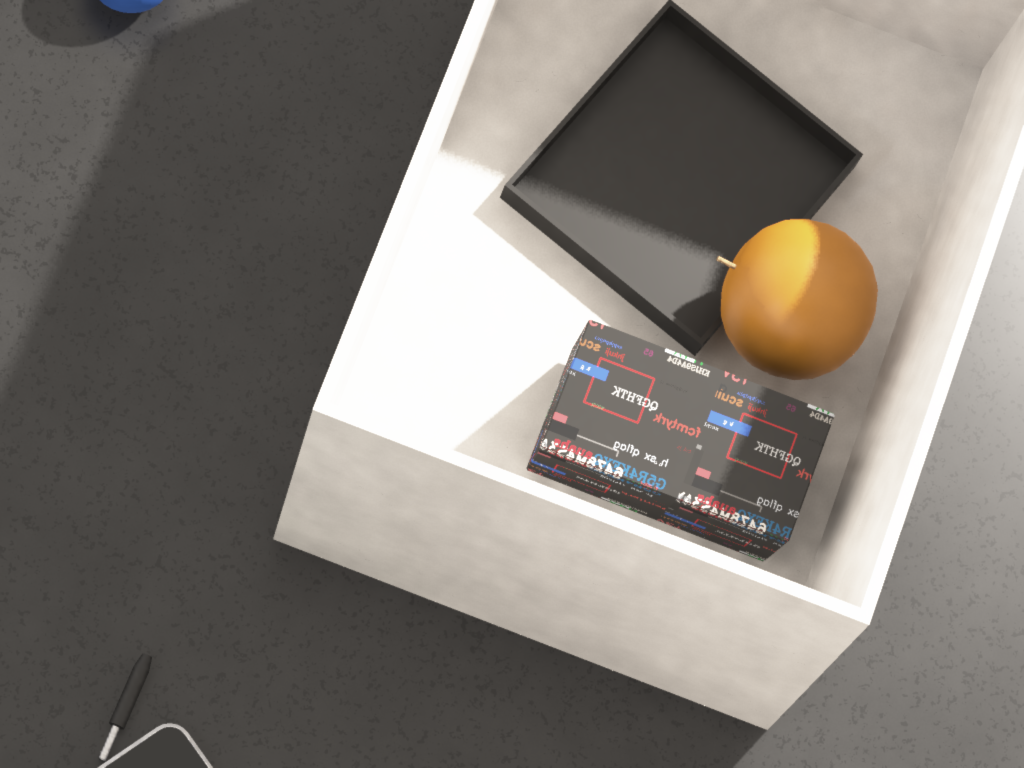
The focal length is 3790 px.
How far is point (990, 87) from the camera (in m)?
1.917
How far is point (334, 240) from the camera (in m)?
1.907
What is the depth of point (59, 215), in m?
1.890
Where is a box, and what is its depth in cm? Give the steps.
Position in the image: (680, 441)
Opposite edges: (555, 393), (807, 490)
Span in pixels = sqrt((807 - 555)^2 + (490 - 393)^2) = 270 px
Physical span ≈ 12.9 cm
Distance = focal length * physical span / span in pixels = 3790 * 12.9 / 270 = 181.1 cm
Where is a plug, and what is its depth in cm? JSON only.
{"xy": [126, 702], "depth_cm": 181.4}
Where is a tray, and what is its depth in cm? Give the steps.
Position in the image: (677, 172)
Opposite edges: (595, 275), (764, 75)
Span in pixels = sqrt((764 - 595)^2 + (275 - 75)^2) = 262 px
Physical span ≈ 14.0 cm
Distance = focal length * physical span / span in pixels = 3790 * 14.0 / 262 = 202.5 cm
